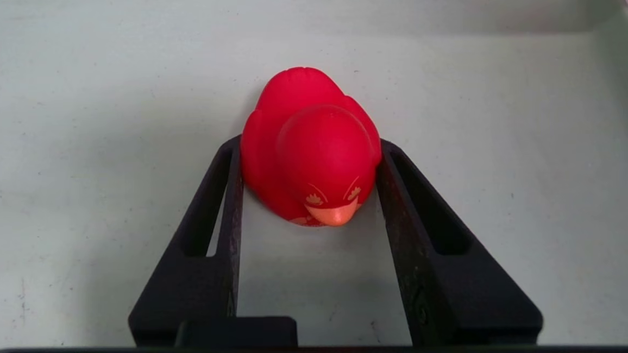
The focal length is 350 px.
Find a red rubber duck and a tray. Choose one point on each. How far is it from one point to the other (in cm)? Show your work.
Red rubber duck: at (310, 136), depth ~ 10.1 cm
Tray: at (105, 60), depth ~ 13.3 cm
Difference across the image ~ 8.2 cm
Depth difference = 13.3 - 10.1 = 3.2 cm
Total distance = sqrt(difference across the image**2 + depth difference**2) = sqrt(8.2**2 + 3.2**2) = 8.8 cm
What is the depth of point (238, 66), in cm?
13.1
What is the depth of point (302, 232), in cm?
11.0
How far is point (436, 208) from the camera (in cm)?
9.6
